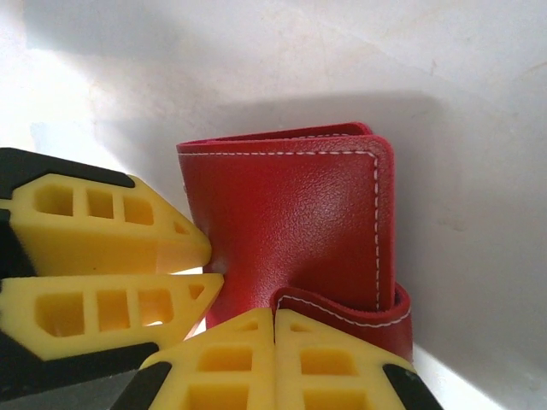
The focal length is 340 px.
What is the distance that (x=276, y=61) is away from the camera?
0.10 metres

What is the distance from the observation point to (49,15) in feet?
0.61

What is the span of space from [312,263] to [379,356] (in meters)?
0.03

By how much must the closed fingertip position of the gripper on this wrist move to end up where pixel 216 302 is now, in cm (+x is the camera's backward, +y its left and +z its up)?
(-3.5, 2.3, -0.4)

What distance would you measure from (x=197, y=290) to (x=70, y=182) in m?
0.05

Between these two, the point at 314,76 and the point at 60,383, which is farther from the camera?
the point at 314,76

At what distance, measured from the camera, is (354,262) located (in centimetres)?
7.9

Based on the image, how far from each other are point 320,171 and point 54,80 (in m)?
0.20

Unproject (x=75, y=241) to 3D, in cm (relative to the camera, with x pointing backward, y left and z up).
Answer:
(-9.4, 5.5, -1.0)

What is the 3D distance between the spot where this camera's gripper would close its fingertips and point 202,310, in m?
0.02

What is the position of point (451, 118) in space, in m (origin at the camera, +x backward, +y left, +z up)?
(-0.075, -0.040, 0.019)

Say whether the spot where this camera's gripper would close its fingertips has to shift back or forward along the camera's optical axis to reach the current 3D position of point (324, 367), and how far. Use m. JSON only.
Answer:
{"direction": "back", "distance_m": 0.022}

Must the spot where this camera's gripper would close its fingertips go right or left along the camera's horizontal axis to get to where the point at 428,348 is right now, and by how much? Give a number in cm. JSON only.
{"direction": "right", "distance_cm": 4.1}

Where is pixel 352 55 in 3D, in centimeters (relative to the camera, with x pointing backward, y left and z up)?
(-8.6, -2.1, 3.8)

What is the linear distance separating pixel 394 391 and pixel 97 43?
18.4 centimetres

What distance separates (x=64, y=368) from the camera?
7.1 centimetres

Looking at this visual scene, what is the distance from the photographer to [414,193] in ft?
0.28

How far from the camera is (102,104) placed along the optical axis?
17.1 cm

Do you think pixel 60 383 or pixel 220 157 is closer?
pixel 60 383

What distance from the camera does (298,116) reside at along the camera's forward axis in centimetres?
10.0

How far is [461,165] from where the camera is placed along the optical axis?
76mm

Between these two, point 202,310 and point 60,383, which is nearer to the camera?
point 60,383

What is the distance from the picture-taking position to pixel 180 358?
0.07 meters

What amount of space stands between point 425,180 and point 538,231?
0.03m

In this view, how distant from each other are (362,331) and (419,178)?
0.04m
